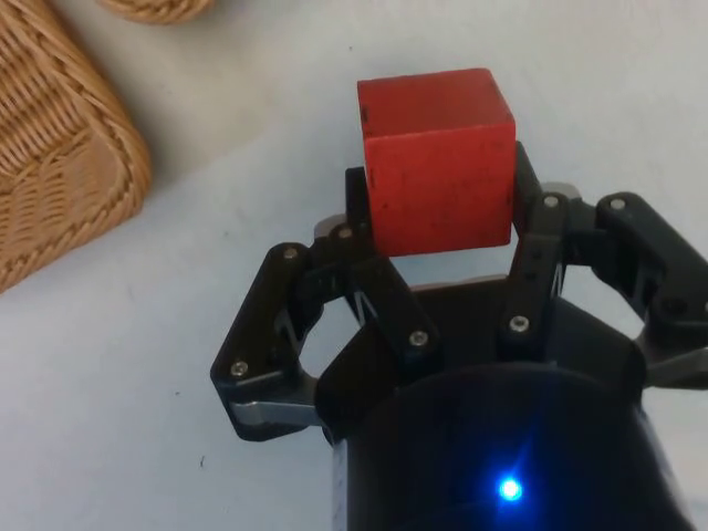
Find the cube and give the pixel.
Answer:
(434, 160)

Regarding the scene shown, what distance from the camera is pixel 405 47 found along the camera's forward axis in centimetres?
34.4

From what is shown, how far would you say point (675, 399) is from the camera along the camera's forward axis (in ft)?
1.635

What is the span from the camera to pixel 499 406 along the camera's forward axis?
11.4cm

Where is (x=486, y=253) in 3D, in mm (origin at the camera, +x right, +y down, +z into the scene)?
(82, -15, 423)

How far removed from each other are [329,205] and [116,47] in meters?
0.140

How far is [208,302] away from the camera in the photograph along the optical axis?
0.446 metres

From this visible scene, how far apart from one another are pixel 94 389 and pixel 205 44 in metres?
0.275

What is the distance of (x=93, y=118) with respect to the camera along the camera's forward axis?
0.982 ft

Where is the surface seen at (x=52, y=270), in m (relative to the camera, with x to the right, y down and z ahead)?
(-0.192, -0.004, 0.429)

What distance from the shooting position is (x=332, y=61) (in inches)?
13.70

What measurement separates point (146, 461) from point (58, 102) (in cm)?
30.6

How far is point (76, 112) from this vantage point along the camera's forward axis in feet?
1.153

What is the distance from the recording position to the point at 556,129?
374 mm

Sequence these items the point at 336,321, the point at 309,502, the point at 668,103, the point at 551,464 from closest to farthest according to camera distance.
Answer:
the point at 551,464, the point at 668,103, the point at 336,321, the point at 309,502

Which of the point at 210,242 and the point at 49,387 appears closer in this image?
the point at 210,242

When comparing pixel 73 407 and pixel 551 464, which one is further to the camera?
pixel 73 407
